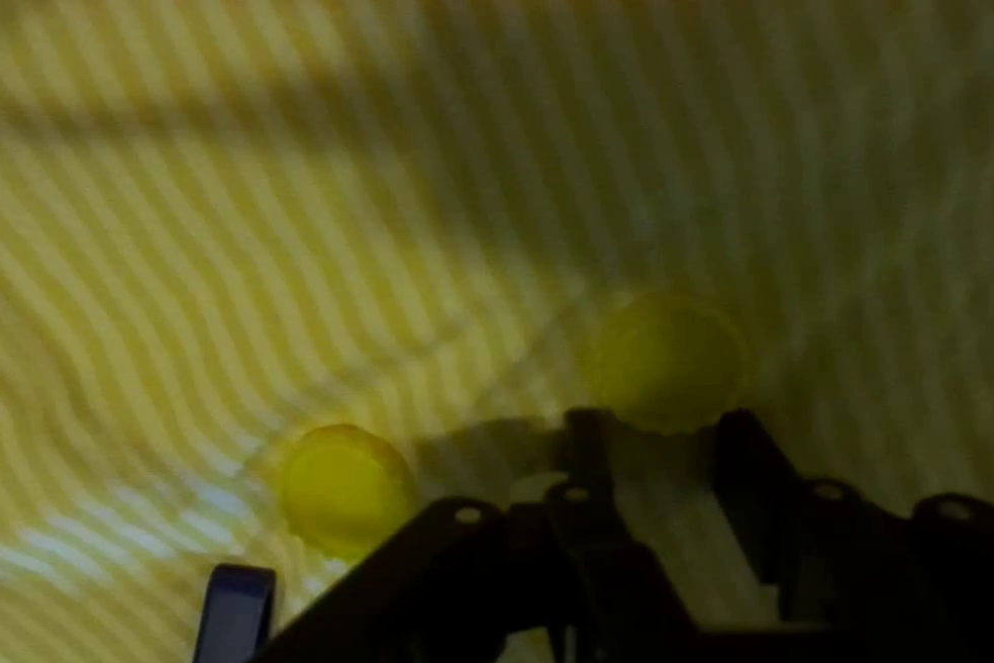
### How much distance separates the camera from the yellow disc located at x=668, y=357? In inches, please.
Roughly 6.0in from the viewpoint.

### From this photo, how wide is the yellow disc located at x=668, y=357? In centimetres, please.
Something like 3.2cm.

